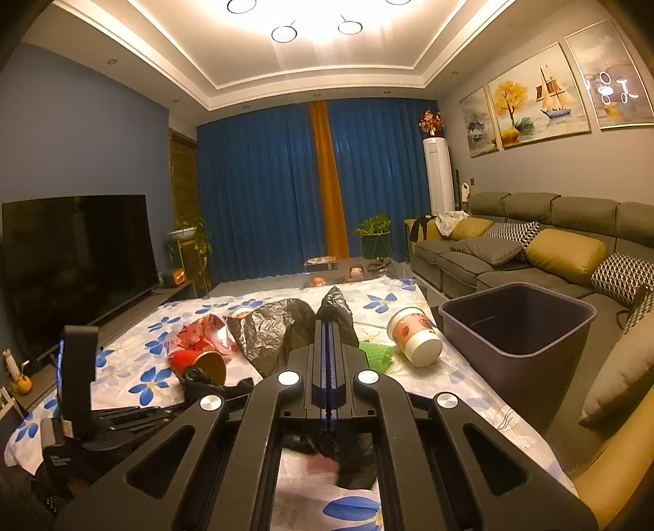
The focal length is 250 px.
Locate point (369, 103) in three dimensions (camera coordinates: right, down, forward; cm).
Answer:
(63.7, -233.8, 303.7)

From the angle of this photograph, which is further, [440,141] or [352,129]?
[352,129]

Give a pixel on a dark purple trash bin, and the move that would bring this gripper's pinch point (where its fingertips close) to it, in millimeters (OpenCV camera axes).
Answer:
(519, 326), offset (411, 90, 279)

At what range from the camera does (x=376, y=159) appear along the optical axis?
3207 mm

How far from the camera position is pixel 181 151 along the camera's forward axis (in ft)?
8.96

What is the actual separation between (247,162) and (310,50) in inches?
69.29

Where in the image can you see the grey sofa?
(512,277)

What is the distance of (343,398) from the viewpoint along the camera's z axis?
74 millimetres

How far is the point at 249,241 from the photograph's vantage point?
3.41m

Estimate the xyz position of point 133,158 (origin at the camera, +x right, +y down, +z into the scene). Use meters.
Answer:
(-1.811, -1.031, 1.710)

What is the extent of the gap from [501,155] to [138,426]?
3.06 metres

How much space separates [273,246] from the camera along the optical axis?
3431 millimetres

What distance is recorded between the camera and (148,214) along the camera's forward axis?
2000mm

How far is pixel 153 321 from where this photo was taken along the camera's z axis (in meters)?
0.61

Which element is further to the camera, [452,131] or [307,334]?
[452,131]

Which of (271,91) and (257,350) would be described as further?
(271,91)

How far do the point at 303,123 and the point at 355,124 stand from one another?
0.73m

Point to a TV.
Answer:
(73, 261)

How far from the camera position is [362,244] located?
156.0cm

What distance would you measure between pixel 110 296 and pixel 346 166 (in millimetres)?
3068
